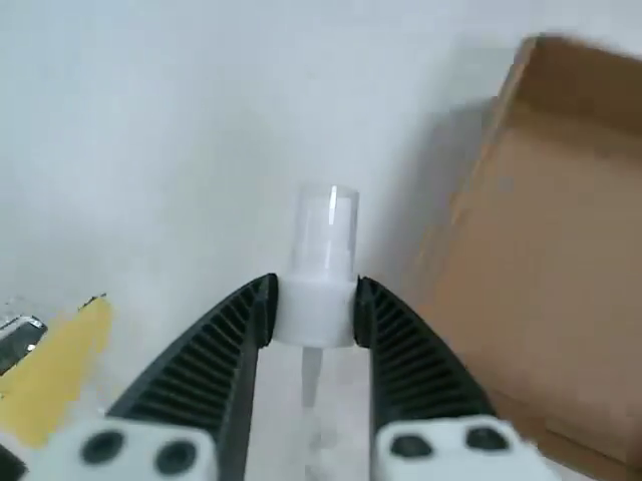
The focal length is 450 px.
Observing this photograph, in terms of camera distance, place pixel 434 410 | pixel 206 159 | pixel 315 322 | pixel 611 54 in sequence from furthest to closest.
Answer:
pixel 206 159, pixel 611 54, pixel 315 322, pixel 434 410

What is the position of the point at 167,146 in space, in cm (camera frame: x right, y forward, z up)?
(-10.4, 28.9, 6.0)

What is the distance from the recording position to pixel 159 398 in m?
0.089

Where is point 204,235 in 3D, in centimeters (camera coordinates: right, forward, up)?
(-7.6, 27.5, 0.3)

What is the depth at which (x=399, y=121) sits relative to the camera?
0.267 metres

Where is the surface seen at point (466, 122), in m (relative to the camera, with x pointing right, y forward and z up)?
(0.078, 0.257, 0.067)

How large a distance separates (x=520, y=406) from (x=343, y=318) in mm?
146

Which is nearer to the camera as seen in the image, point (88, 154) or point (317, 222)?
point (317, 222)

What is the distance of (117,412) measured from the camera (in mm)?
83

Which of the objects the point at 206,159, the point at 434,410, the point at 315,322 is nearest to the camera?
the point at 434,410

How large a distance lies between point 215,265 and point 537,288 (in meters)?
0.181

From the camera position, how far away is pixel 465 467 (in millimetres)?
71

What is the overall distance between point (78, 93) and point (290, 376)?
0.234 metres

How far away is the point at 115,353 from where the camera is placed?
27.4cm

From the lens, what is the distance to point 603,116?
0.788 feet

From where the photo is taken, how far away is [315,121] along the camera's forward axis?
0.907 feet

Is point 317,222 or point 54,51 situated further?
point 54,51

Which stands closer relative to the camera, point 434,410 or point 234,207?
point 434,410

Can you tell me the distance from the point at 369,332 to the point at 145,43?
0.271 m

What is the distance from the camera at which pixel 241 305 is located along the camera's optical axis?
0.123 meters

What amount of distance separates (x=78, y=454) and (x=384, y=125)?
9.18 inches

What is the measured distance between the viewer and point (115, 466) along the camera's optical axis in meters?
0.069

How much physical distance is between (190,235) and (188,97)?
0.091 metres
